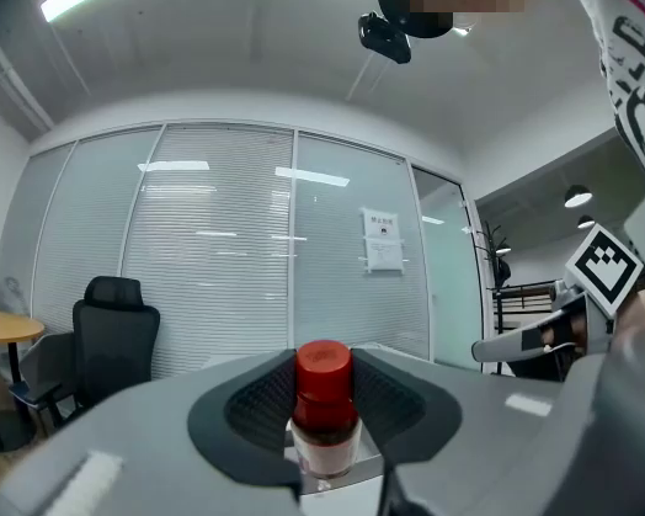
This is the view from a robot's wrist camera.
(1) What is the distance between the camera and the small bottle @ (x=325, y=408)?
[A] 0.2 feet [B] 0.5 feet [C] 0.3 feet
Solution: C
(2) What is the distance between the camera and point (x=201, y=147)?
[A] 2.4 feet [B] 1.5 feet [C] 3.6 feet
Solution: C
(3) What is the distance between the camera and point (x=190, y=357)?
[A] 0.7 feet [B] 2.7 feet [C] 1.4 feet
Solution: B
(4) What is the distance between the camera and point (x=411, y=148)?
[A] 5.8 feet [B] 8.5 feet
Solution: A
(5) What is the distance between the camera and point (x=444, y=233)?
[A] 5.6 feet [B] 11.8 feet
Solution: A
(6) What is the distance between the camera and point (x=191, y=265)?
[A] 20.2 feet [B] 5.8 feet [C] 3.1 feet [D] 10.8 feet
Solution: C
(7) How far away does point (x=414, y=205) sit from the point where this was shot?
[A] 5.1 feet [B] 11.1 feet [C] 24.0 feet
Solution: A
